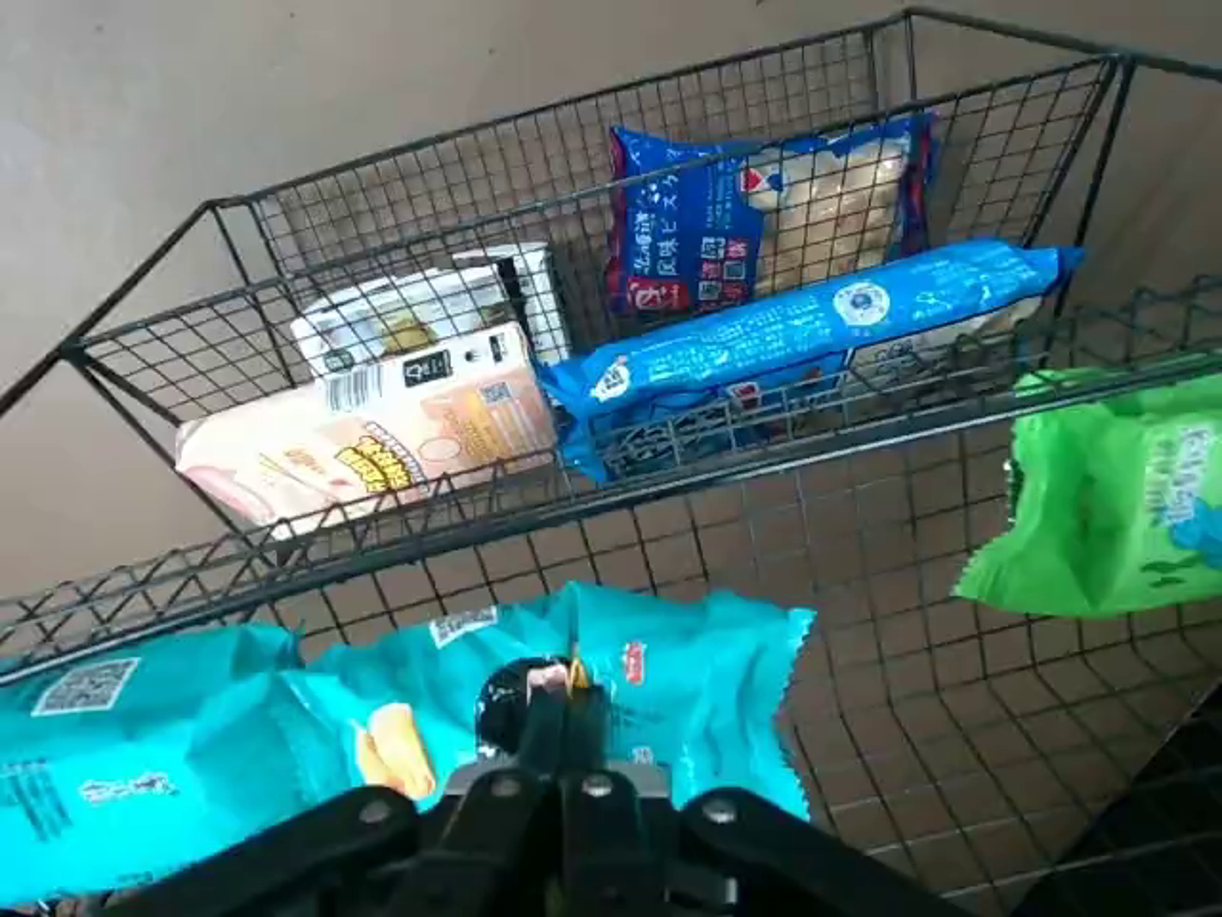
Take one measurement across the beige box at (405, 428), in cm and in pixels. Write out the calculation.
Real size ≈ 15.3 cm
Edges: (205, 490), (537, 388)
Apparent size = √((537 − 205)² + (490 − 388)²) = 347 px
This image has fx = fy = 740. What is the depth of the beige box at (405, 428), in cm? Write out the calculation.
Distance = focal length × real size ÷ apparent size = 740 × 15.3 ÷ 347 = 32.6 cm
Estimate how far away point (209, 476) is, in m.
0.317
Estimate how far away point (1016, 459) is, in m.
0.141
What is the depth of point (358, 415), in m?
0.308
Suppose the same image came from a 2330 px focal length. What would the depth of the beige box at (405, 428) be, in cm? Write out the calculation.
Distance = focal length × real size ÷ apparent size = 2330 × 15.3 ÷ 347 = 102.7 cm
